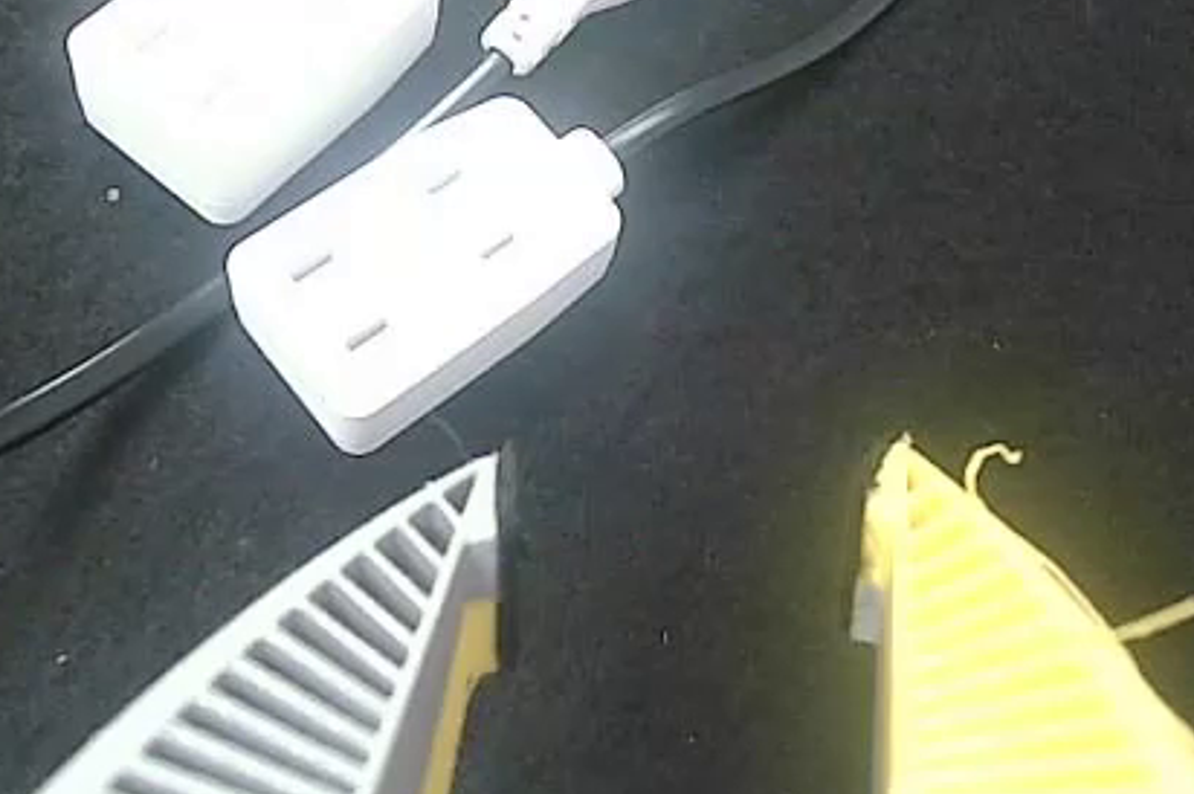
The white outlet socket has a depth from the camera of 17.5 cm.
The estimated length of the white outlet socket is 5.7 cm.
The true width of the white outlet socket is 3.2 cm.
